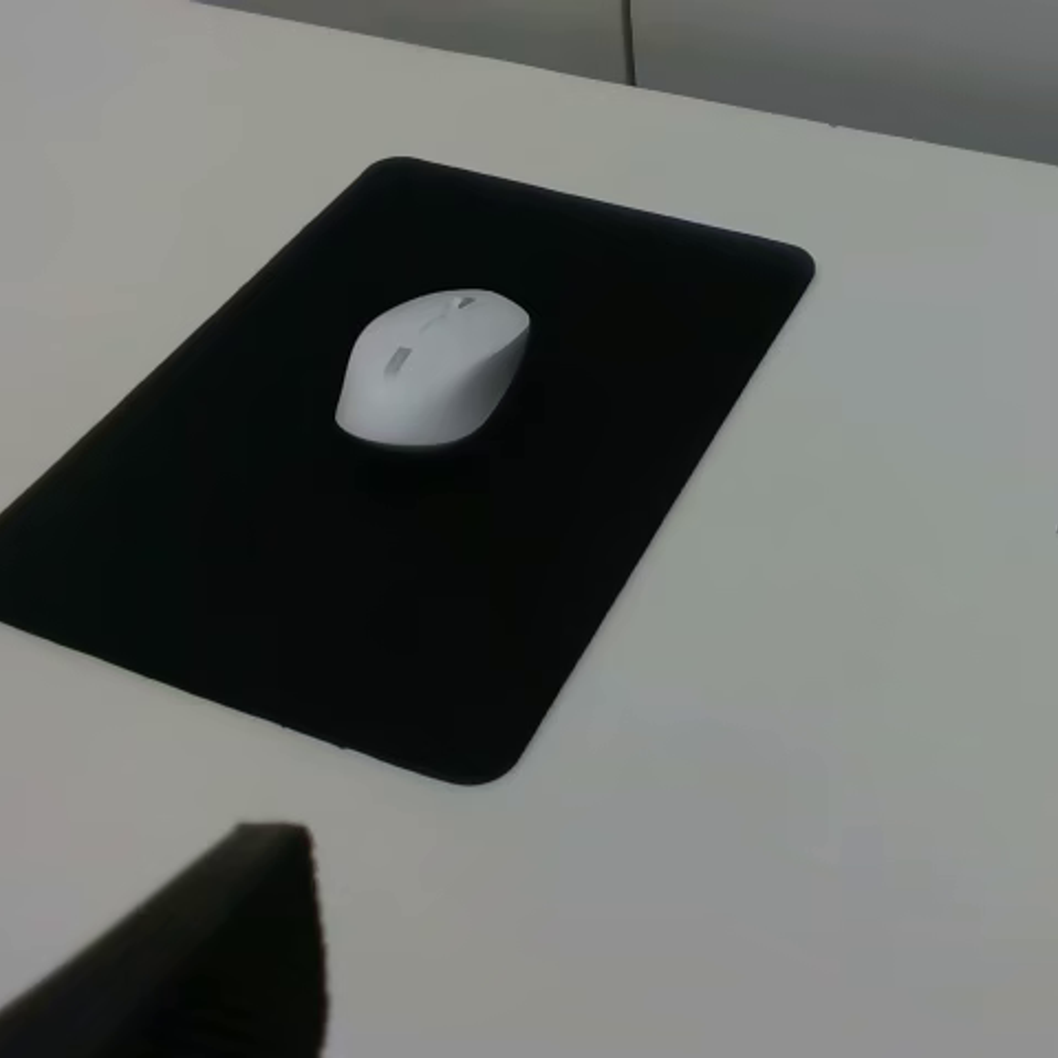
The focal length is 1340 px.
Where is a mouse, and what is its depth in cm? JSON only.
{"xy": [433, 366], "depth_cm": 53.0}
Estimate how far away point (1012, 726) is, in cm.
44.8
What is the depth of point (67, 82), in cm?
71.7
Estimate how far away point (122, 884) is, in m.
0.419
